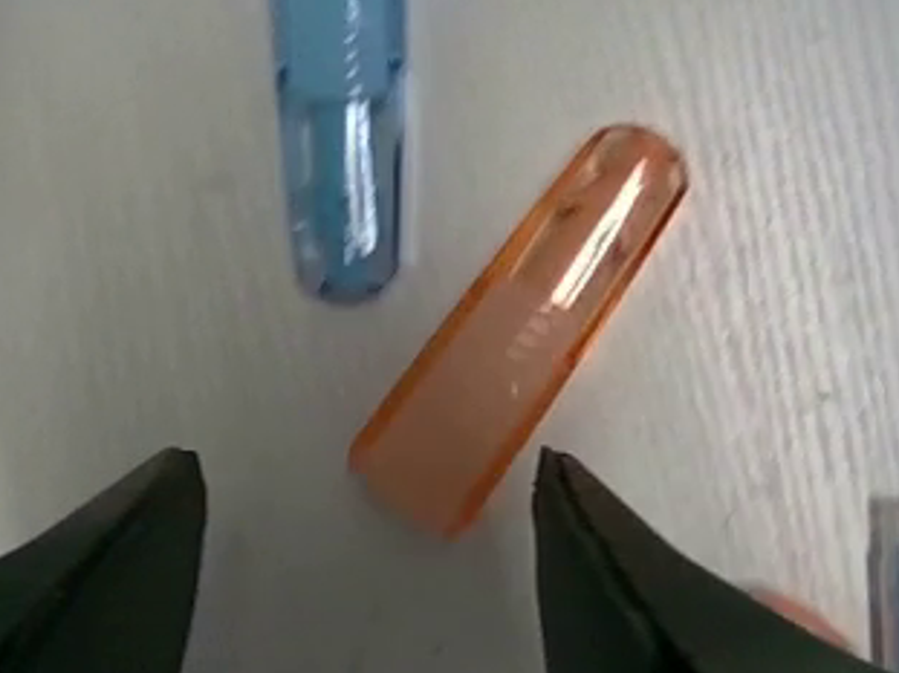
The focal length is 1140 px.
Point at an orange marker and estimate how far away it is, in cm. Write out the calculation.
Location: (449, 428)
Edge pixels: (394, 507), (660, 139)
Size in pixels = sqrt((660 - 394)**2 + (507 - 139)**2) = 454 px
Actual size ~ 8.4 cm
Depth = focal length * actual size / size in pixels = 1140 * 8.4 / 454 = 21.1 cm
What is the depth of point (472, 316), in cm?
20.9
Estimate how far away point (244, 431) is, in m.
0.23
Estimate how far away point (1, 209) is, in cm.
23.3
